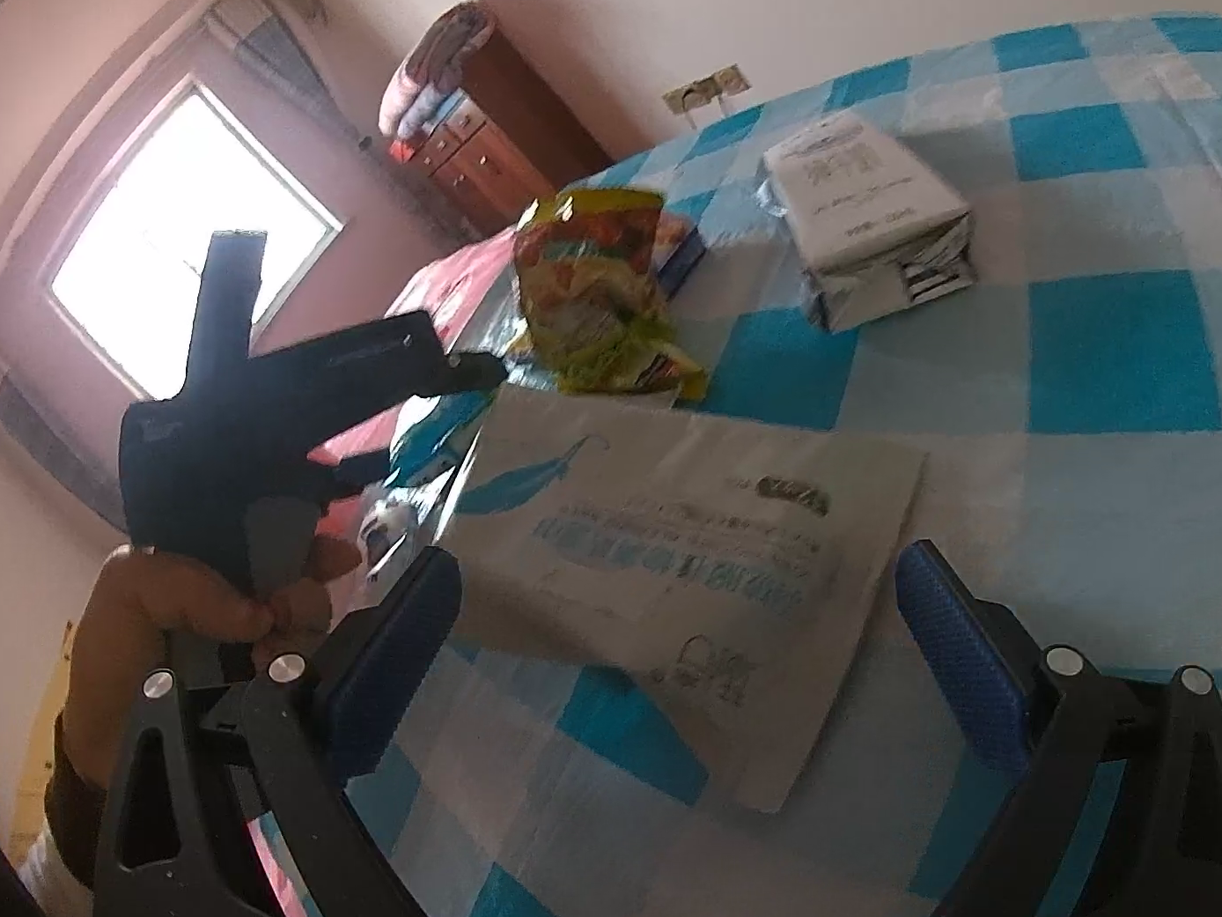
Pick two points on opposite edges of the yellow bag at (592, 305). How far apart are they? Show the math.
Real span ≈ 5.0 cm
Edge pixels: (524, 322), (659, 289)
Span in pixels = √((659 - 524)² + (322 - 289)²) = 139 px
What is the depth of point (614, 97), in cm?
173.5
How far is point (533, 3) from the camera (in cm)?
144.9
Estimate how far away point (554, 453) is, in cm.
15.3
